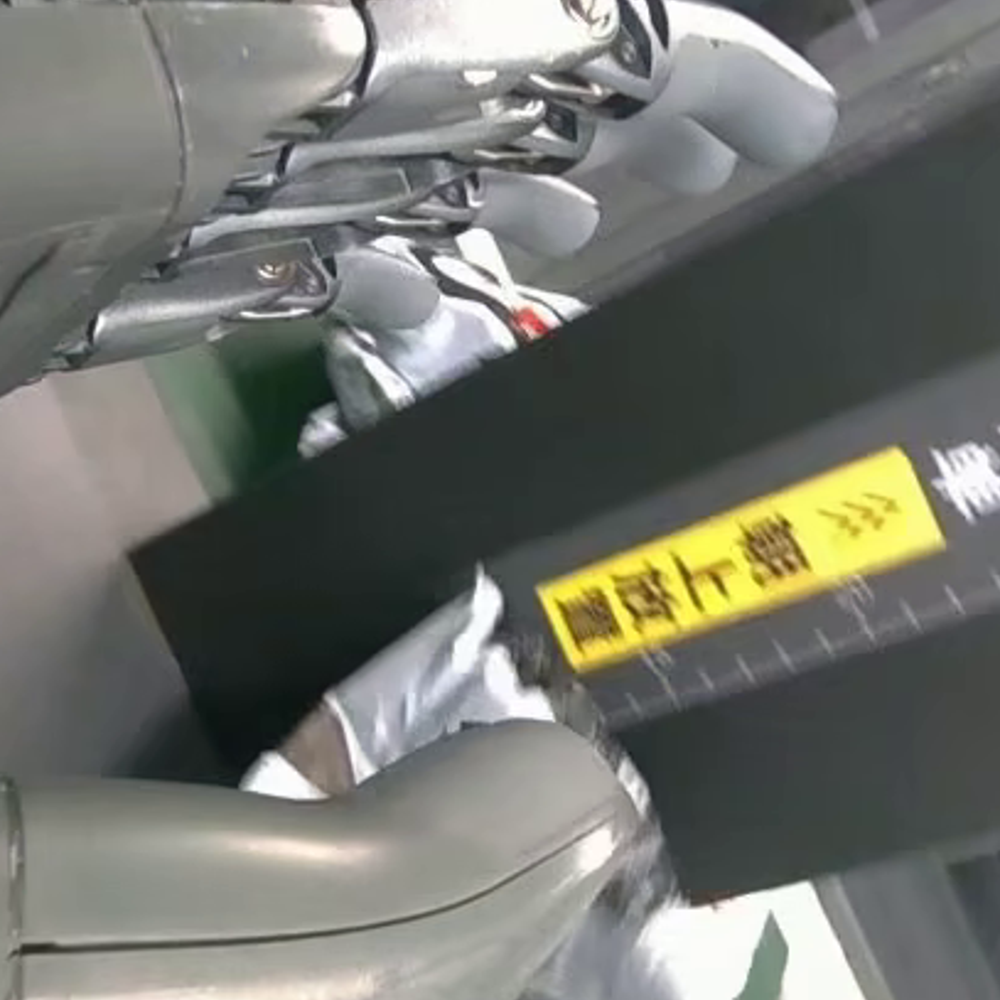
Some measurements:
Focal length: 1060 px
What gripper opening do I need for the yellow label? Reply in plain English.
About 2.5 cm across.

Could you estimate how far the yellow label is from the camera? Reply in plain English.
Maybe 24.2 cm.

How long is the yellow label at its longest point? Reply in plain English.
That's around 9.7 cm.

